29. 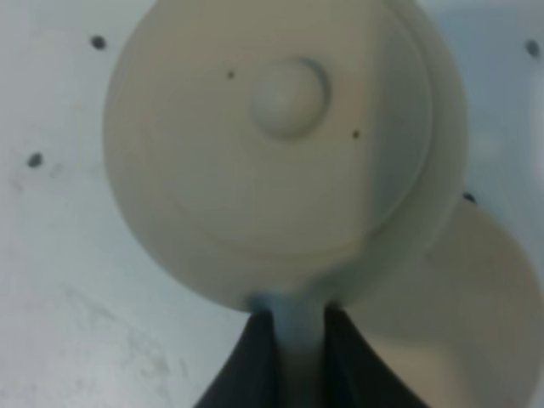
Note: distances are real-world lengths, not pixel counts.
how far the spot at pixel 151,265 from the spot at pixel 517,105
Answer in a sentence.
The distance of the spot at pixel 151,265 from the spot at pixel 517,105 is about 172 mm.

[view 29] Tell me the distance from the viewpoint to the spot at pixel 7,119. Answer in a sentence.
The camera sees the spot at pixel 7,119 at a depth of 223 mm.

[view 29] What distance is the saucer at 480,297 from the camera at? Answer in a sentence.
The distance between the camera and the saucer at 480,297 comes out to 214 mm.

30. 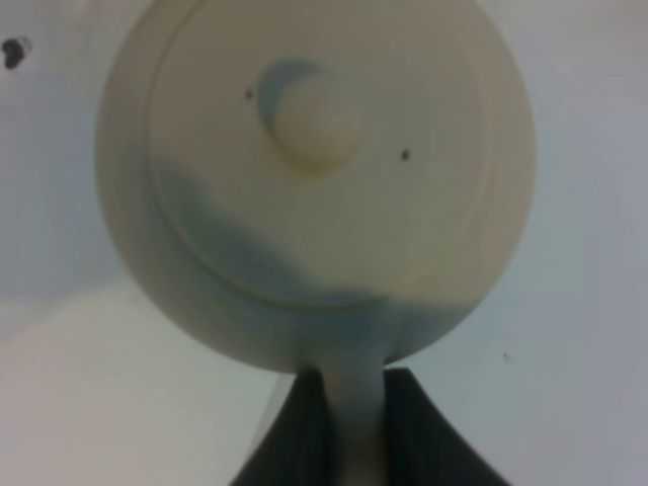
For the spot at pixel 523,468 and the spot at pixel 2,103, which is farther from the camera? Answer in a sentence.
Seen from the camera, of the spot at pixel 523,468 and the spot at pixel 2,103 the further one is the spot at pixel 523,468.

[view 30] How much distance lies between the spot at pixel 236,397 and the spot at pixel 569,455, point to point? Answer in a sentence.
From the spot at pixel 236,397 to the spot at pixel 569,455 it is 198 mm.

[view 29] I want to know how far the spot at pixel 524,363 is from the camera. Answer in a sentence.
The spot at pixel 524,363 lies at roughly 213 mm from the camera.

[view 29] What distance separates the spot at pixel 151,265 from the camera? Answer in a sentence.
By my estimate, the spot at pixel 151,265 is 219 mm from the camera.

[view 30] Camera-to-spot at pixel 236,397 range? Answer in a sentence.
In camera coordinates, the spot at pixel 236,397 has a depth of 364 mm.

